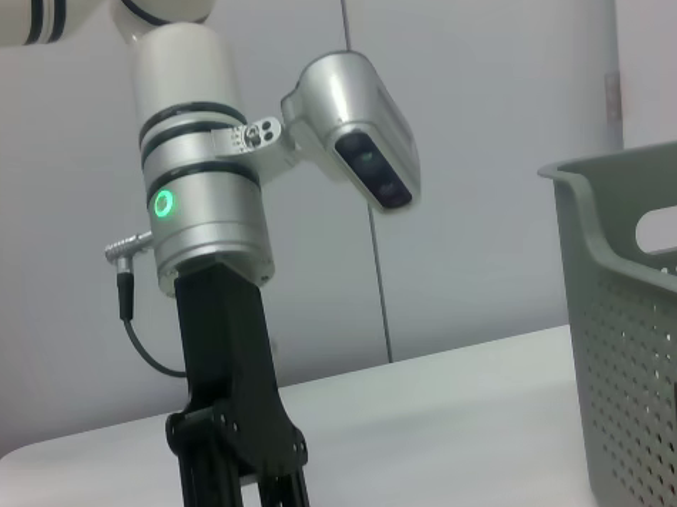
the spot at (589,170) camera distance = 49.6 centimetres.
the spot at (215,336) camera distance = 40.2 centimetres.
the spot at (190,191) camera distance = 42.6 centimetres.
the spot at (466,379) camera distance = 72.7 centimetres.
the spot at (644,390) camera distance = 40.1 centimetres.
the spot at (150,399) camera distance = 78.4 centimetres.
